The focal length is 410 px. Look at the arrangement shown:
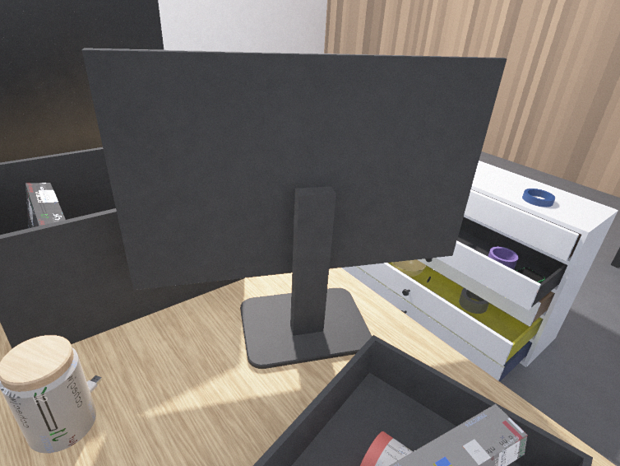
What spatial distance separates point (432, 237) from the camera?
0.71m

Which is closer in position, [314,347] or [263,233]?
[263,233]

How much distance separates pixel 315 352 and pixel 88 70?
0.51 metres

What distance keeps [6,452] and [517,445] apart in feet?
2.05

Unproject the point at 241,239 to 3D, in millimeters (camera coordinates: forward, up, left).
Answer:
(620, -9, 103)

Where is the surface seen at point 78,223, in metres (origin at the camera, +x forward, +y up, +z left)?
(0.606, 0.014, 0.341)

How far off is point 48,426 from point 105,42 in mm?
1125

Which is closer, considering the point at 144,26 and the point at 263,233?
the point at 263,233

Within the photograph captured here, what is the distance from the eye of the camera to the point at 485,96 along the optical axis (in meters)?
0.59

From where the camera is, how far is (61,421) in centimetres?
50.9

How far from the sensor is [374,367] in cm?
65.2

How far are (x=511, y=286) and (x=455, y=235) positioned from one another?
0.69 meters

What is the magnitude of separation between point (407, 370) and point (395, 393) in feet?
0.17

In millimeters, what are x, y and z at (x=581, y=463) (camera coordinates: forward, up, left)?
(481, -270, -318)

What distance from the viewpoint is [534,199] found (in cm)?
136.5

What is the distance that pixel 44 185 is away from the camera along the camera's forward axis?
765 millimetres

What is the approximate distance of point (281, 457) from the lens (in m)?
0.49

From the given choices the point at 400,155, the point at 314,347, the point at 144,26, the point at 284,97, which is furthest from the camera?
the point at 144,26

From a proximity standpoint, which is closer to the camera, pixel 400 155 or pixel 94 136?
pixel 400 155

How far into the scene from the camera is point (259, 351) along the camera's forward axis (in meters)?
0.68

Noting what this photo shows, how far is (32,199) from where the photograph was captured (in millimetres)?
714

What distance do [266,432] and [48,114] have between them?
1152mm

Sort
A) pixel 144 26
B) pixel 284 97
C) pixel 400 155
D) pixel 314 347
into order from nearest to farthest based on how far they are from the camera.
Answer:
pixel 284 97 < pixel 400 155 < pixel 314 347 < pixel 144 26
